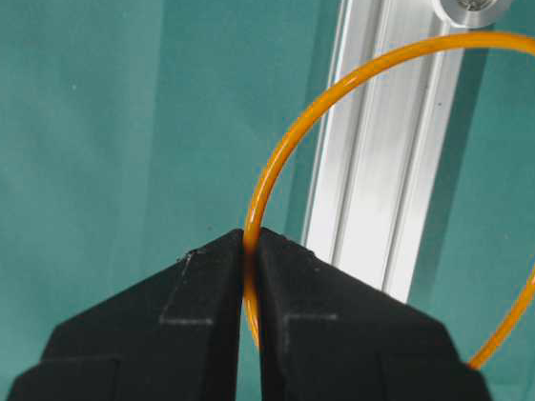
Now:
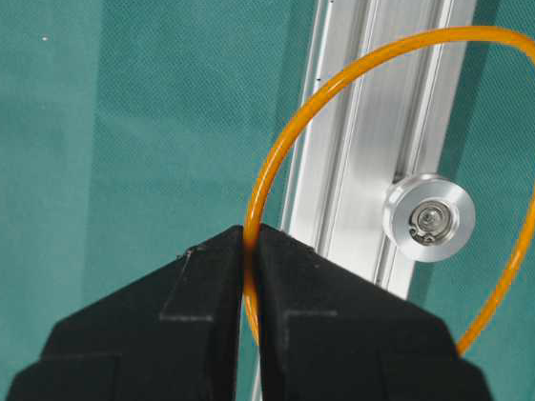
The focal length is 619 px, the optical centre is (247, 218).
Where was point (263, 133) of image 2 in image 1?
out of view
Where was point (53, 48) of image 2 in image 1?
out of view
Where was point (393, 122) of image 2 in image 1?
out of view
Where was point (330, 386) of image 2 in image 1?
on the gripper
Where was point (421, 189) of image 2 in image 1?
out of view
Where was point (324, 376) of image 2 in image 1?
on the gripper
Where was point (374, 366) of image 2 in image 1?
on the gripper
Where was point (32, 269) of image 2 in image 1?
[111, 78]
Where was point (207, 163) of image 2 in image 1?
out of view
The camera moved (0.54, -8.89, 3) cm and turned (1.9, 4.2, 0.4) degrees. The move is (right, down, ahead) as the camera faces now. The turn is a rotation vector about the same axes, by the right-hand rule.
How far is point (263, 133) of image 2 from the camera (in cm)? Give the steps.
Match in image 1: out of view, so can't triangulate
Estimated depth ≈ 28.8 cm
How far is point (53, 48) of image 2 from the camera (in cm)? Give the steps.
Match in image 1: out of view, so can't triangulate
Estimated depth ≈ 26.9 cm
